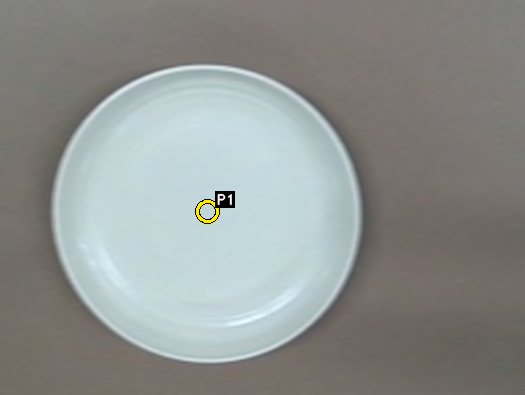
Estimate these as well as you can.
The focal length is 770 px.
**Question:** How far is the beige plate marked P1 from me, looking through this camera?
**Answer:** Roughly 515mm

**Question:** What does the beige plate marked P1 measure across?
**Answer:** Roughly 200mm

